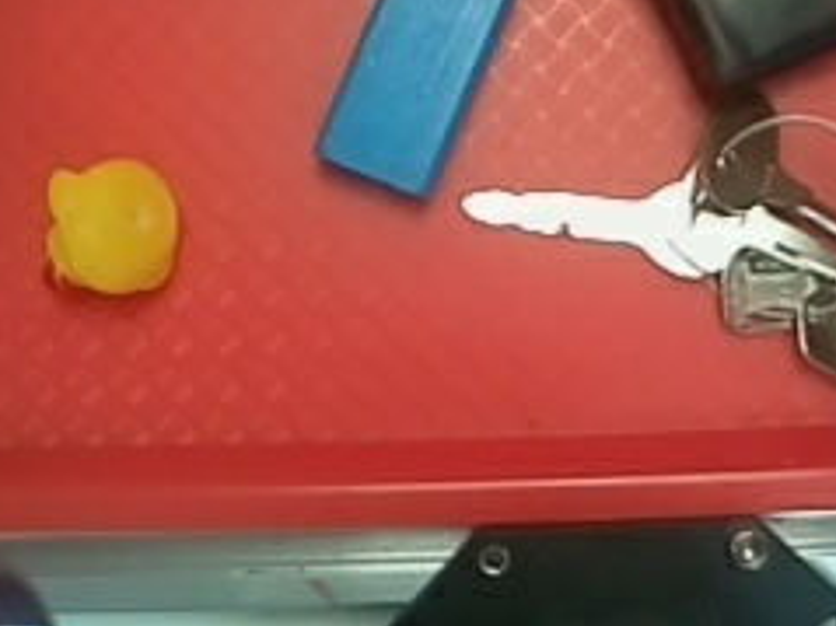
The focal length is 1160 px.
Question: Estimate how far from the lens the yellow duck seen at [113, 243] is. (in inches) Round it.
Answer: Estimated at 11 inches.

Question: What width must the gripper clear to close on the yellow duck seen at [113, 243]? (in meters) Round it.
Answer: Approximately 0.03 meters.

